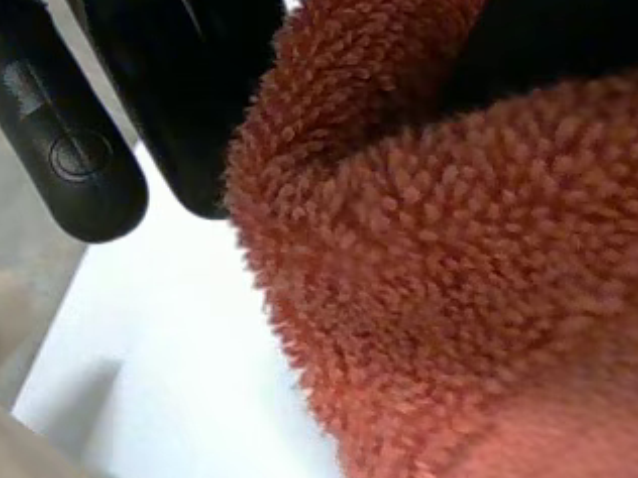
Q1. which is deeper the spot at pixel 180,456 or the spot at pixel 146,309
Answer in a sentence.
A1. The spot at pixel 146,309 lies farther out.

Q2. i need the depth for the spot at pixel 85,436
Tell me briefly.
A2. Roughly 365mm from the viewpoint.

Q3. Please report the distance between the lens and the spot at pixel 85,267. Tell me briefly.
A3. Close to 520mm.

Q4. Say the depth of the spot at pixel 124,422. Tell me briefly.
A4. Approximately 335mm.

